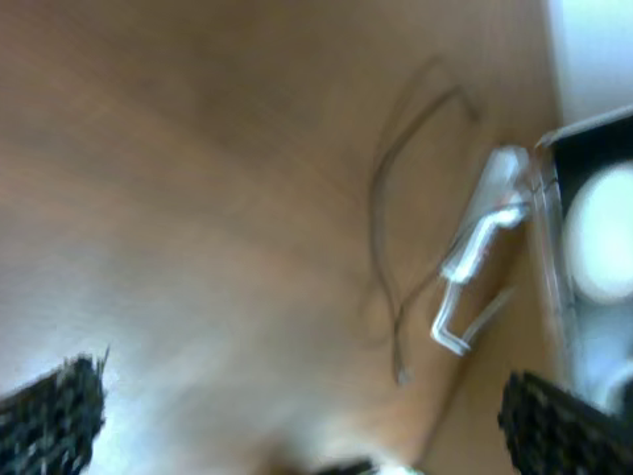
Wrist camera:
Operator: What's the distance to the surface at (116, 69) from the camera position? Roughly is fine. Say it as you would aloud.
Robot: Eight inches
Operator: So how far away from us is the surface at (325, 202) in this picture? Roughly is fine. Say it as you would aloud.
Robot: Fifteen inches
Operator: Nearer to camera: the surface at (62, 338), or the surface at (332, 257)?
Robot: The surface at (62, 338)
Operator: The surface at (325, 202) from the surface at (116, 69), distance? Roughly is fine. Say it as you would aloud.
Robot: Eight inches
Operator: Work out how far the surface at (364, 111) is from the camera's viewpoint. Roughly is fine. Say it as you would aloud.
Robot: Fifteen inches
